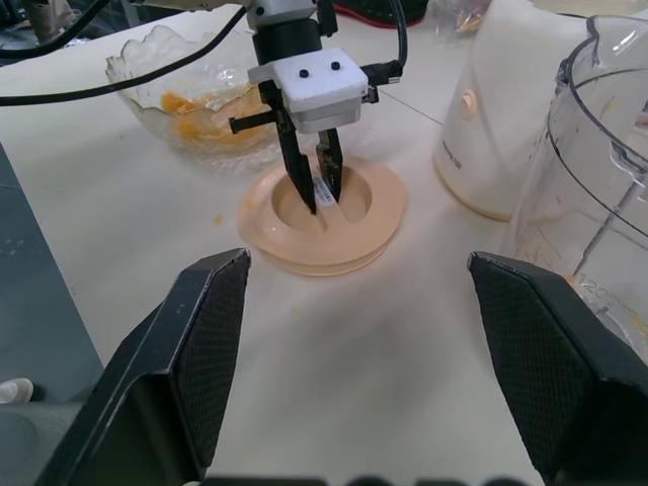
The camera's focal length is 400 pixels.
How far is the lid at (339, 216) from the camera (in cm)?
32.3
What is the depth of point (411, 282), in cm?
29.4
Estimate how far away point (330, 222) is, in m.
0.30
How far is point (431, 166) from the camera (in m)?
0.38
